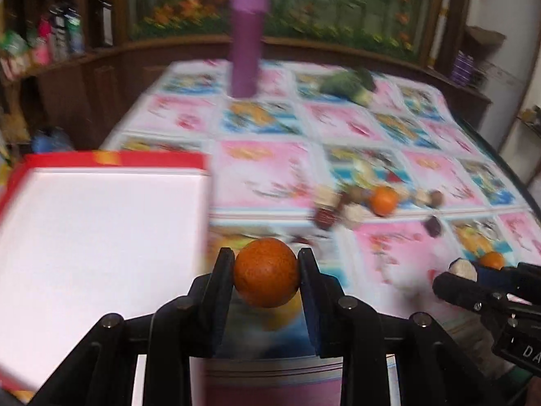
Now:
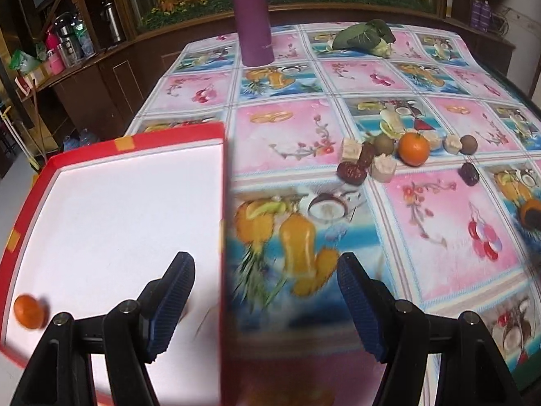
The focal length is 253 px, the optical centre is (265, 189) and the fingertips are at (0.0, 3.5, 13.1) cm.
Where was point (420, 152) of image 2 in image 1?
[389, 203]
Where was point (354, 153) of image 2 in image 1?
[326, 199]
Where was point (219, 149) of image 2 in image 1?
[197, 180]
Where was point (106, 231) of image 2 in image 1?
[80, 244]
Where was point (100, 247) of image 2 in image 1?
[73, 259]
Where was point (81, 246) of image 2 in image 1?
[54, 255]
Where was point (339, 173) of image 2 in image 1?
[311, 217]
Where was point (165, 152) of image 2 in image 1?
[144, 174]
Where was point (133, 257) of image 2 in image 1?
[106, 275]
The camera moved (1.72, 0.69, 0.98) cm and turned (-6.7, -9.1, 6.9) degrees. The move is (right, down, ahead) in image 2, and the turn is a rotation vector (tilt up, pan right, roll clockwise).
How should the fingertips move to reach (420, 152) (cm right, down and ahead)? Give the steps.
Same point in image 1: (389, 203)
Lens distortion: too large to triangulate
Estimated depth ≈ 21.1 cm
Right of the camera ≈ 15.0 cm
Down from the camera ≈ -3.6 cm
Offset = (right, down, depth) - fingertips = (15.0, -3.6, 21.1) - (0.0, 3.5, 13.1) = (15.0, -7.1, 8.0) cm
Is that point where the fingertips would close? no
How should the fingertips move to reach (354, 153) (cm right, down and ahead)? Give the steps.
Same point in image 1: (326, 199)
Lens distortion: too large to triangulate
Estimated depth ≈ 22.5 cm
Right of the camera ≈ 8.3 cm
Down from the camera ≈ -3.4 cm
Offset = (right, down, depth) - fingertips = (8.3, -3.4, 22.5) - (0.0, 3.5, 13.1) = (8.3, -6.9, 9.4) cm
Is that point where the fingertips would close? no
